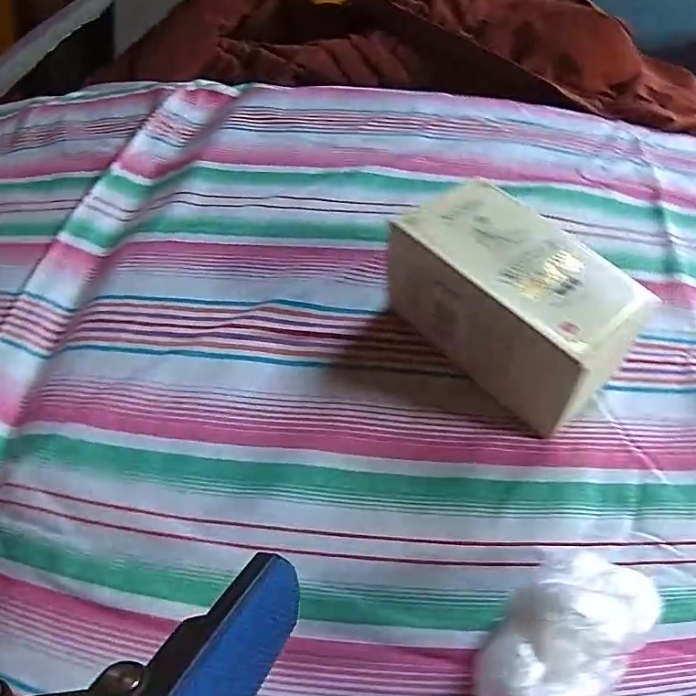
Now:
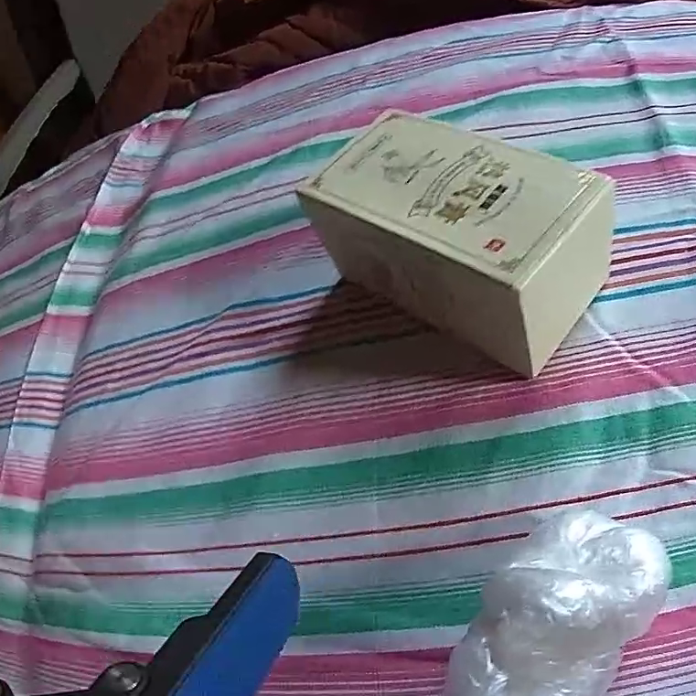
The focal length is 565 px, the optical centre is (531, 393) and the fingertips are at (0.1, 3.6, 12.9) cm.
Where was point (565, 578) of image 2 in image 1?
[595, 596]
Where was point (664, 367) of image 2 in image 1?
[653, 453]
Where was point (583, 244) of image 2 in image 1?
[625, 343]
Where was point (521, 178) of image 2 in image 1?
[591, 277]
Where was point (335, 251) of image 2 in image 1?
[397, 283]
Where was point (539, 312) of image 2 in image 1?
[582, 389]
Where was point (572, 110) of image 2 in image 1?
[603, 218]
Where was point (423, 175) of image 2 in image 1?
[509, 247]
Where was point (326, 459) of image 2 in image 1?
[354, 465]
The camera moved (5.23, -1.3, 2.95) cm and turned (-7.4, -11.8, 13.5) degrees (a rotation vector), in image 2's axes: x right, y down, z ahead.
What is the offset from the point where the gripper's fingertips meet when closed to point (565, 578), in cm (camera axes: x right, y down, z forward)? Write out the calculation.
Match in image 1: (595, 596)
Lens distortion: small
Without the rotation = (595, 596) rotated by (7.4, 11.8, -13.5) degrees = (751, 491)
Shift in x = 751 − 565 = 186 px
Pixels from centre = 751 − 531 = 220 px
Depth = (focal length × move right − pixels from centre × move ahead) ÷ shift = (565 × 5.23 − 220 × 2.95) ÷ 186 = (2954.95 − 649) ÷ 186 = 2305.95 ÷ 186 = 12.4 cm
Right of the camera = (x − centre x) × depth ÷ focal length = (565 − 531) × 12.4 ÷ 565 = 0.7 cm
Down from the camera = (y − centre y) × depth ÷ focal length = (578 − 393) × 12.4 ÷ 565 = 4.1 cm
From the fingertips = (right, down, depth) − fingertips = (0.7, 4.1, 12.4) − (0.1, 3.6, 12.9) = (0.6, 0.5, -0.5) cm
Between the fingers? yes
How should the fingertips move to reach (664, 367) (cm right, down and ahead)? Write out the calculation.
Match in image 1: (653, 453)
Lens distortion: small
Without the rotation = (653, 453) rotated by (7.4, 11.8, -13.5) degrees = (784, 335)
Shift in x = 784 − 664 = 120 px
Pixels from centre = 784 − 531 = 253 px
Depth = (focal length × move right − pixels from centre × move ahead) ÷ shift = (565 × 5.23 − 253 × 2.95) ÷ 120 = (2954.95 − 746.35) ÷ 120 = 2208.6 ÷ 120 = 18.4 cm
Right of the camera = (x − centre x) × depth ÷ focal length = (664 − 531) × 18.4 ÷ 565 = 4.3 cm
Down from the camera = (y − centre y) × depth ÷ focal length = (367 − 393) × 18.4 ÷ 565 = -0.8 cm
From the fingertips = (right, down, depth) − fingertips = (4.3, -0.8, 18.4) − (0.1, 3.6, 12.9) = (4.2, -4.4, 5.5) cm
Between the fingers? no
